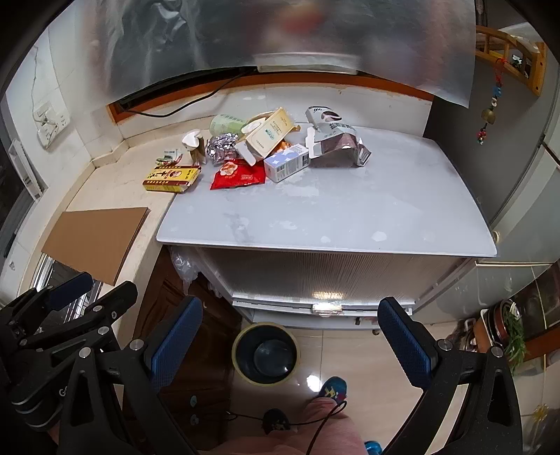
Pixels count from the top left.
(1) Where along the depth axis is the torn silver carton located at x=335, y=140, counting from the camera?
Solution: The torn silver carton located at x=335, y=140 sits about 404mm away.
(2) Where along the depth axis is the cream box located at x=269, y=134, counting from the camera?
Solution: The cream box located at x=269, y=134 sits about 430mm away.
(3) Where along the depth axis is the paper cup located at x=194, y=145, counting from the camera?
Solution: The paper cup located at x=194, y=145 sits about 426mm away.
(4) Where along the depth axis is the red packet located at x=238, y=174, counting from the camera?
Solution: The red packet located at x=238, y=174 sits about 441mm away.
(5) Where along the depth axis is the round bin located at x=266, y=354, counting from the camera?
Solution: The round bin located at x=266, y=354 sits about 929mm away.
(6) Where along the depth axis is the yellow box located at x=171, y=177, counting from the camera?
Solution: The yellow box located at x=171, y=177 sits about 429mm away.
